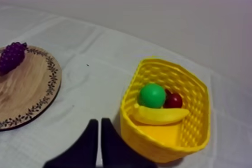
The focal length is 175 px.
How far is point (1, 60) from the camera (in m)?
0.41
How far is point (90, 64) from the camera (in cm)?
51.0
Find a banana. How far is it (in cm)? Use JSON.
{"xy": [159, 115], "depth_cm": 38.0}
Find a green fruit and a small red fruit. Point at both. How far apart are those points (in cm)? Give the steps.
Green fruit: pixel (151, 95), depth ≈ 39.6 cm
Small red fruit: pixel (173, 100), depth ≈ 41.2 cm
Gap in the image plane ≈ 6.5 cm
Depth gap = 41.2 − 39.6 = 1.6 cm
Total distance = √(gap in the image plane² + depth gap²) = √(6.5² + 1.6²) = 6.7 cm
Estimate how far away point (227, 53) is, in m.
0.56
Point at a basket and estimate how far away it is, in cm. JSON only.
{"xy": [161, 62], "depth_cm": 40.5}
